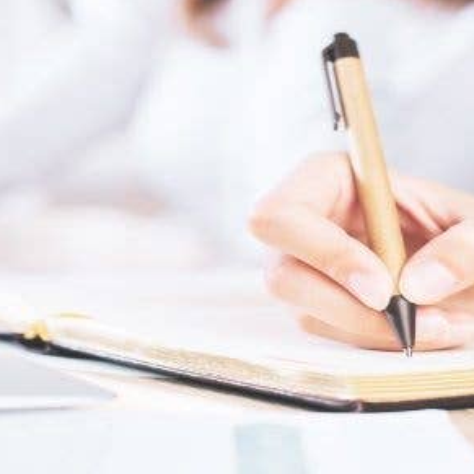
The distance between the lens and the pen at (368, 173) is 62.9 cm.
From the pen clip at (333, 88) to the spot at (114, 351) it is 14.0 cm.
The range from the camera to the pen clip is 63.5 cm.
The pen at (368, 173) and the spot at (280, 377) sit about 11.7 cm from each other.
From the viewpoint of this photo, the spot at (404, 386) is 54.0 cm away.
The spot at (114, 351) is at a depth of 59.7 cm.
